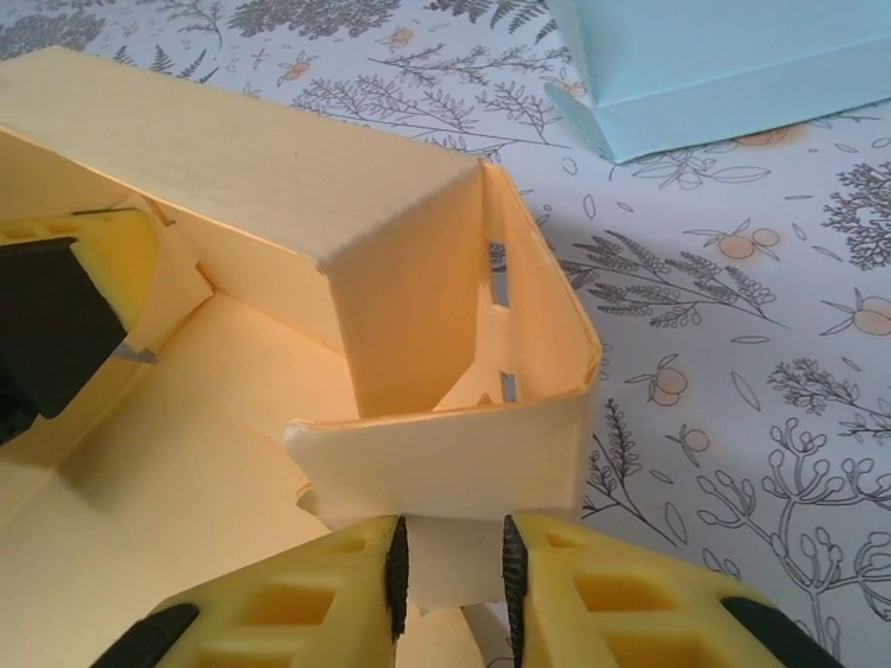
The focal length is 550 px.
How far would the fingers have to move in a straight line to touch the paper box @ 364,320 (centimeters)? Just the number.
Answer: 4
